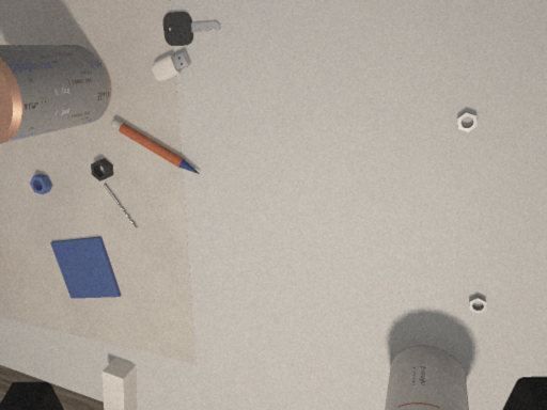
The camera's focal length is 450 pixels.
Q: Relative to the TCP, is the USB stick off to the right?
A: no
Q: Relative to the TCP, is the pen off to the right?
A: no
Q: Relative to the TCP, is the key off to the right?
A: no
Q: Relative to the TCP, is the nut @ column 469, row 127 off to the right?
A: yes
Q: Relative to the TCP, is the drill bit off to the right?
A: no
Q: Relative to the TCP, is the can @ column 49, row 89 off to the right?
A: no
